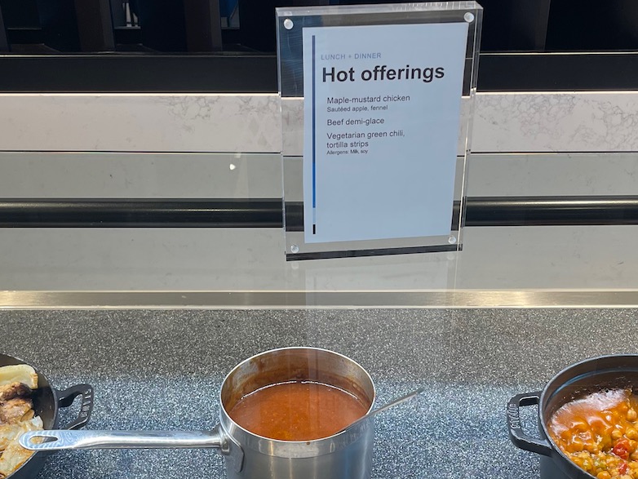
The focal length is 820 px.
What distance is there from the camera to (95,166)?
2.62 ft

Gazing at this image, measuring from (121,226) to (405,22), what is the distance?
0.31m

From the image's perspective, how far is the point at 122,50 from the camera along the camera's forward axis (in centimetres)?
146

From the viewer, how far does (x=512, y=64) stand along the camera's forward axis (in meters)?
1.38

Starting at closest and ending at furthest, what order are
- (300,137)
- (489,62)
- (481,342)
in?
(300,137)
(481,342)
(489,62)

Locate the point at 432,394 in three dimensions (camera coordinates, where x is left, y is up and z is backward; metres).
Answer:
(-0.10, -0.13, -0.68)

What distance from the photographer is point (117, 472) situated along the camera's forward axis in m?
0.62

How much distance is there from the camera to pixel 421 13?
574 millimetres

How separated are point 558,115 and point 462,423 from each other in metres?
0.90

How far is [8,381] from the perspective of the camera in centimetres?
68

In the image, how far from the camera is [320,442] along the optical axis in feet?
1.85

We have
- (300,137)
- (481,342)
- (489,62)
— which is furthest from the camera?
(489,62)

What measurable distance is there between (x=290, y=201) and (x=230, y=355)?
15 cm

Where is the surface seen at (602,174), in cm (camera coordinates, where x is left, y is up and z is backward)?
(-26, 6, -78)

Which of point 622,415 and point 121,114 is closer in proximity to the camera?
point 622,415

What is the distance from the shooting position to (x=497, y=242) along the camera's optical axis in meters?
0.74

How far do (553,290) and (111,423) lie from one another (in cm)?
41

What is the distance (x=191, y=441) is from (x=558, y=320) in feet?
1.15

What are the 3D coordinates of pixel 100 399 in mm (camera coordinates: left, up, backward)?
(185, -135, -685)

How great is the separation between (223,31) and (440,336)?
983 millimetres

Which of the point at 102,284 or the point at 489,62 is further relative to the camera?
the point at 489,62

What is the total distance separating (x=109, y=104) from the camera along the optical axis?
4.68 feet
